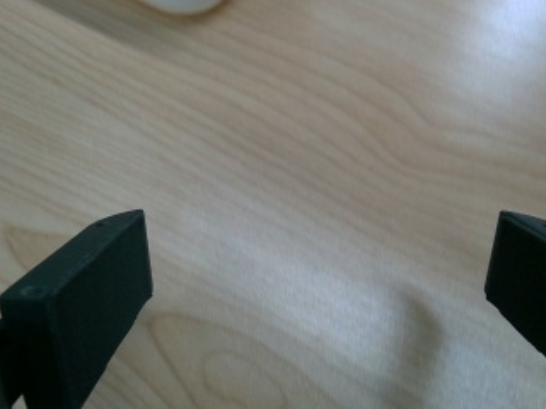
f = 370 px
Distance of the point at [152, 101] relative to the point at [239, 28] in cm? 5.9 cm
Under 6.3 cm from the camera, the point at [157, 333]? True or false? false
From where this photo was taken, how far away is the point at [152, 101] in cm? 15.1 cm
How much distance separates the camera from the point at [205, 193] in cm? 13.1 cm
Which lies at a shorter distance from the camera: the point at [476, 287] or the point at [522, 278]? the point at [522, 278]
